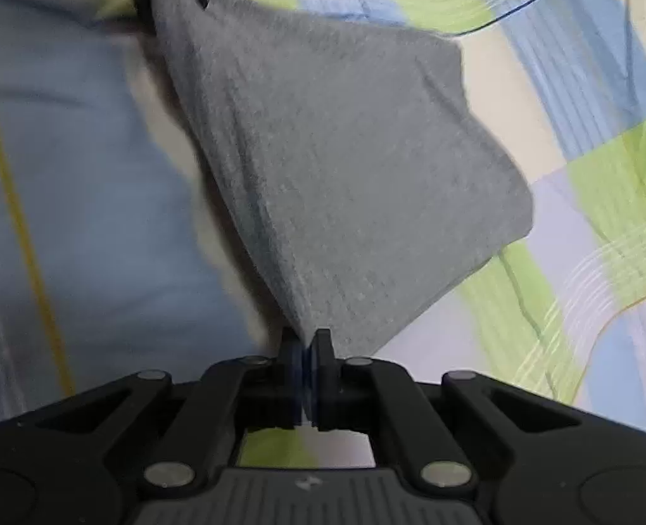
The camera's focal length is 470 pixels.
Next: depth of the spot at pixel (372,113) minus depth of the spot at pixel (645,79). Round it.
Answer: about -17cm
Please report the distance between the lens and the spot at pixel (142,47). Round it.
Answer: about 19cm
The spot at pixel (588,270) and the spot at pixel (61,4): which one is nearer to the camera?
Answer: the spot at pixel (61,4)
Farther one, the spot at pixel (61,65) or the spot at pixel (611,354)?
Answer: the spot at pixel (611,354)
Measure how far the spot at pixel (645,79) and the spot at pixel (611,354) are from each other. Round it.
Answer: about 30cm
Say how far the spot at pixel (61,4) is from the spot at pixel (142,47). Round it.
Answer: about 4cm
